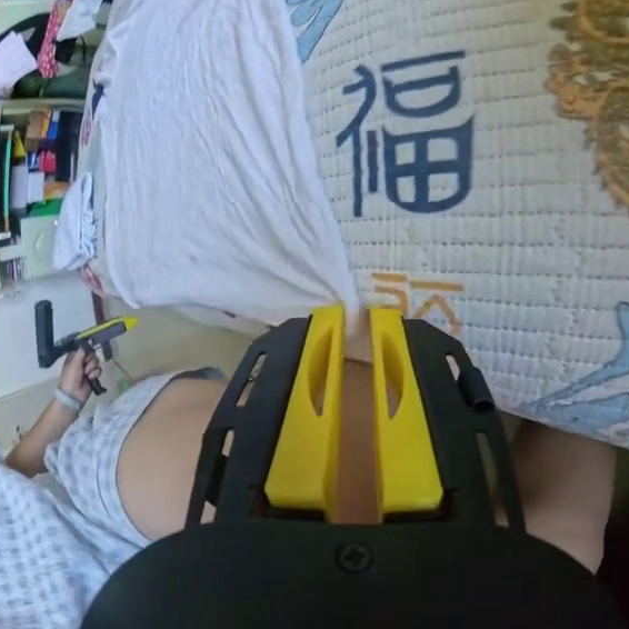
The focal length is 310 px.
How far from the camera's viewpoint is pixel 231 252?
0.900 feet

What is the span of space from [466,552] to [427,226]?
0.483 ft

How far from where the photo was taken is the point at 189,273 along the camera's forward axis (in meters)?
0.332

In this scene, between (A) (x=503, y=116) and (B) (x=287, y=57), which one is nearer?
(A) (x=503, y=116)

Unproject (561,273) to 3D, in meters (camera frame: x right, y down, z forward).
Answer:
(0.113, -0.019, 0.113)

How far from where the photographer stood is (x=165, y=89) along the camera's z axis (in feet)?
1.022

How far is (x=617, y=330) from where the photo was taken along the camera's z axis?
100 millimetres

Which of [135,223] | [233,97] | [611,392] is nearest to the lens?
[611,392]

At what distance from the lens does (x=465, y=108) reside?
0.407ft

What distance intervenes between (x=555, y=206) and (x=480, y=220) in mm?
37

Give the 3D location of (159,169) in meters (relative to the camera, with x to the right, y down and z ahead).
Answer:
(-0.196, -0.176, 0.342)

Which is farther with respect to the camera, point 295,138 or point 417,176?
point 295,138

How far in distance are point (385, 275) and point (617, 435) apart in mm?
176

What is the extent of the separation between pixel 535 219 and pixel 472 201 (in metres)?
0.032

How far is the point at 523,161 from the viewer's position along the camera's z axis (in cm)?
11.3

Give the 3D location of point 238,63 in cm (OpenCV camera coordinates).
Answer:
(-7.4, -21.5, 21.9)

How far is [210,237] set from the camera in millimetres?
289

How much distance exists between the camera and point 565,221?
0.351ft

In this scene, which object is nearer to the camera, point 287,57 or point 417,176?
point 417,176

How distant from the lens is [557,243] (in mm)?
112

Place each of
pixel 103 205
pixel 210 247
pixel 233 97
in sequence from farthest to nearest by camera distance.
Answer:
pixel 103 205, pixel 210 247, pixel 233 97

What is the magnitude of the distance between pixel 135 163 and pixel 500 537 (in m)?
0.540

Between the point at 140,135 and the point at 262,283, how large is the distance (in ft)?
1.094
